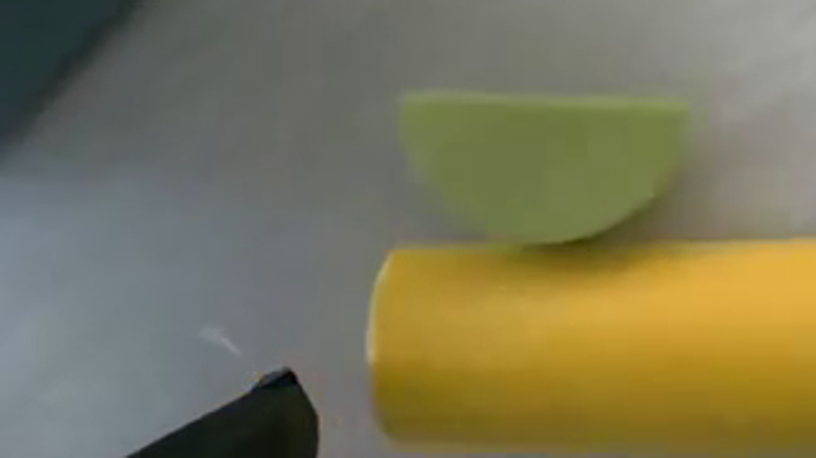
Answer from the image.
Cutting away the image from the bottom up, is the pale green half-round block at pixel [540, 164] gone before the yellow cylinder at pixel [621, 342]? Format: JSON
=> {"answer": "no"}
If you kept only the pixel columns with index above width / 2, would the pale green half-round block at pixel [540, 164] still be visible? Format: JSON
=> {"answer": "yes"}
